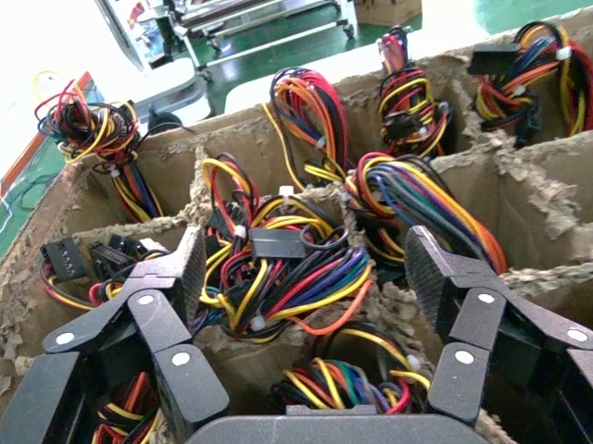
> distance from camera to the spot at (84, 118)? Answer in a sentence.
The spot at (84, 118) is at a depth of 0.24 m.
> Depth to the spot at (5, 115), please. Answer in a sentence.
The camera is separated from the spot at (5, 115) by 2.94 m.
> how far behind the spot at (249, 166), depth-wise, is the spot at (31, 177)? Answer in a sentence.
The additional distance from the camera to the spot at (31, 177), beyond the spot at (249, 166), is 2.45 m.
